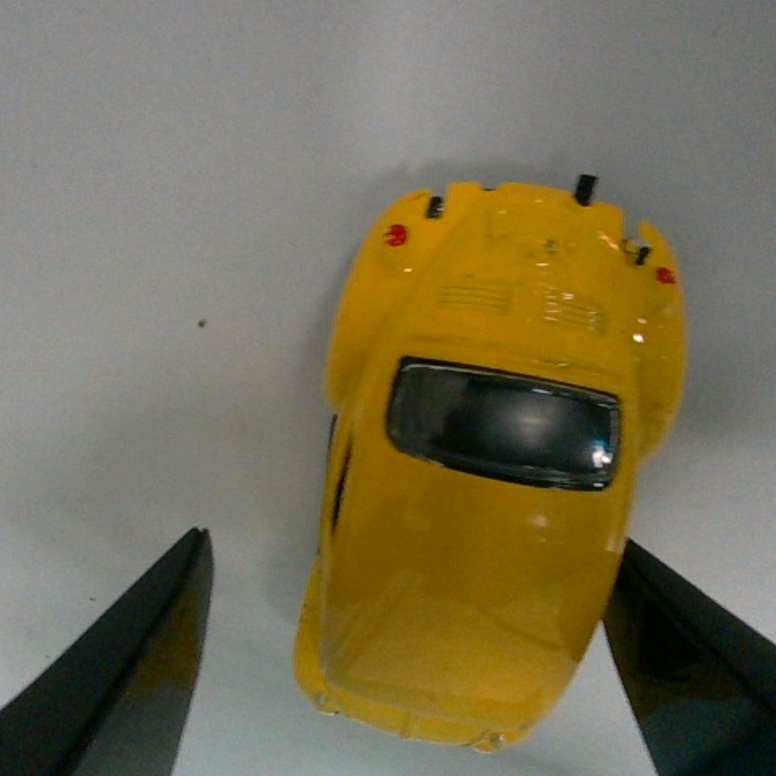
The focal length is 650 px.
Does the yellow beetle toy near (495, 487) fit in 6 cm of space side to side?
yes
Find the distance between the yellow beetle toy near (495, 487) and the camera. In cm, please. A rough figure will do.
approx. 7 cm
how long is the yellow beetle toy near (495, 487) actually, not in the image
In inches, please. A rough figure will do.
approx. 3 in
